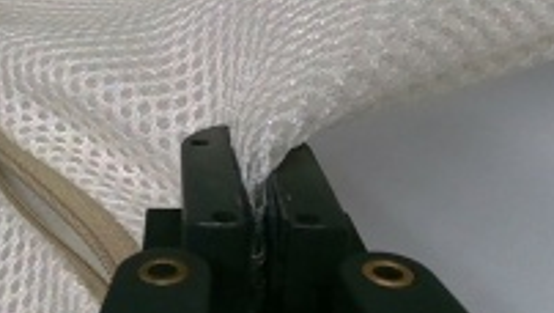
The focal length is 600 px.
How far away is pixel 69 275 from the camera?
112mm

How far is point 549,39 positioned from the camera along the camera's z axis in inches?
5.35

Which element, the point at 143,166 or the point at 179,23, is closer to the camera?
the point at 143,166

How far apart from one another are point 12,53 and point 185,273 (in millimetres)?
91

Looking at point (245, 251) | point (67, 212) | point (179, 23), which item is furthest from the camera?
point (179, 23)

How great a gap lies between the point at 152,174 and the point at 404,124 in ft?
0.363

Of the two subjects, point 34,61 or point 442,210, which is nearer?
point 34,61

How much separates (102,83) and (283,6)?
4.4 centimetres

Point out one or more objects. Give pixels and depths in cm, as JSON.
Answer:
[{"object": "zipper", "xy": [17, 193], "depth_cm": 12.3}]

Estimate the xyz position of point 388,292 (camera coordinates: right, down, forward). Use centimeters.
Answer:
(1.2, 1.6, 7.1)

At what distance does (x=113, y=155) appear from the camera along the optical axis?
0.122 m

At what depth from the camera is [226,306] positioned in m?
0.081

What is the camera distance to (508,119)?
0.205 metres

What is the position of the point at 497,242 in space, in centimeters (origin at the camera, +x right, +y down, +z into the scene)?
(6.4, 2.6, 18.7)

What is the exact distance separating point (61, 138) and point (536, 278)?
0.452 feet

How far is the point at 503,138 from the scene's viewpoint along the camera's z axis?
7.96 inches

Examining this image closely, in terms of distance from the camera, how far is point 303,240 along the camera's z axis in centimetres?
8.0

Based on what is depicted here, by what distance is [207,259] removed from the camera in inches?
3.11
